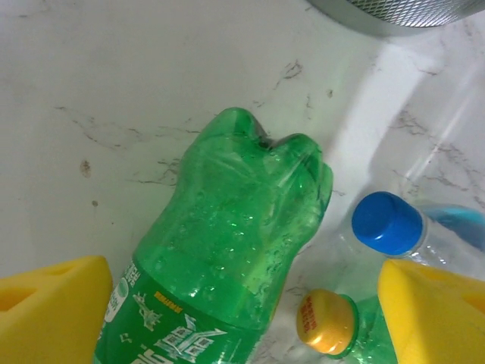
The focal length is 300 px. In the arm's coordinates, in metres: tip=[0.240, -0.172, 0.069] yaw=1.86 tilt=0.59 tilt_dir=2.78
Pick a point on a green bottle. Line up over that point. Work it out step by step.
Green bottle: pixel (194, 299)
Spot straight below the gripper: (241, 270)
Offset right in the picture: about -0.016 m
Offset up in the picture: about -0.007 m
Picture right, in the arm's axes = (cos(yaw), sin(yaw)) = (cos(1.86), sin(1.86)) = (-0.285, 0.958)
Picture up, in the arm's axes = (-sin(yaw), cos(yaw)) = (-0.958, -0.285)
Move = offset right * picture right + offset up * picture up = -0.016 * (-0.285, 0.958) + (-0.007) * (-0.958, -0.285) = (0.011, -0.013) m
Goal = tip + move = (0.240, -0.172) + (0.011, -0.013) = (0.251, -0.185) m
Distance to move = sqrt(0.011^2 + (-0.013)^2) = 0.017 m
Lined up before the move (within 0.02 m)? 0.017 < 0.02, so yes
